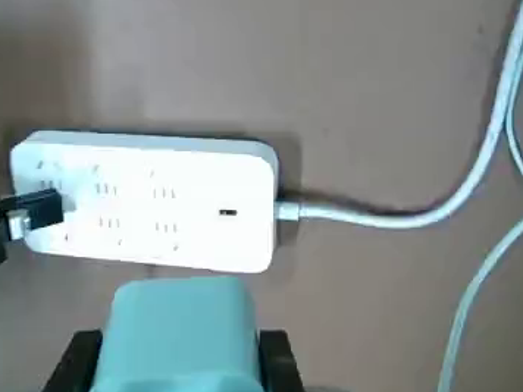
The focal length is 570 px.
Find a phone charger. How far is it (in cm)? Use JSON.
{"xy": [172, 372], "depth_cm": 12.6}
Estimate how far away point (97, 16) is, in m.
0.38
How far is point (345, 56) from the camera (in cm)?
35.7
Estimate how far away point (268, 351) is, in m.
0.13
